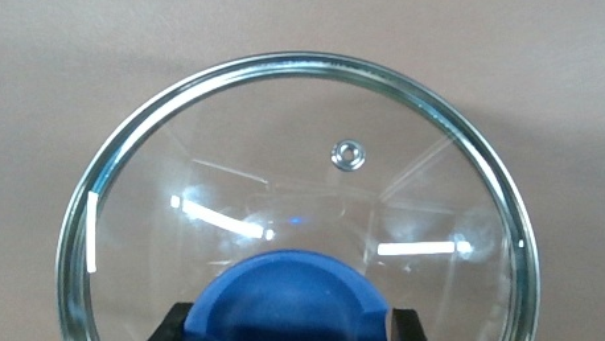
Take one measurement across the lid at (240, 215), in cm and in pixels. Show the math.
Actual size: about 16.6 cm
Edges: (69, 207), (531, 231)
Size in pixels = sqrt((531 - 69)^2 + (231 - 207)^2) = 463 px
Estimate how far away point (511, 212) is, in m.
0.189
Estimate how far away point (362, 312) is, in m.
0.136
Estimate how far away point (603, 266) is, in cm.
35.3
